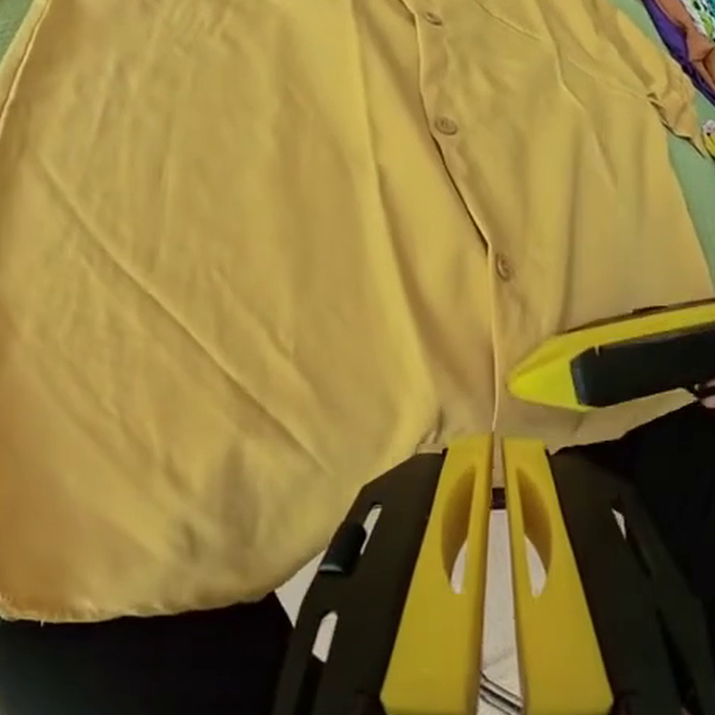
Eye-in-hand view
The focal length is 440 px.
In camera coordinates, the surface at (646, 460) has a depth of 14 in.
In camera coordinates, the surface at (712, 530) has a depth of 12 in.
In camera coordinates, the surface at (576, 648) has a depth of 2 in.
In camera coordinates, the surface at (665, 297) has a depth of 15 in.
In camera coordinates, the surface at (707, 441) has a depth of 14 in.
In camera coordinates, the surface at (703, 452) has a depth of 13 in.
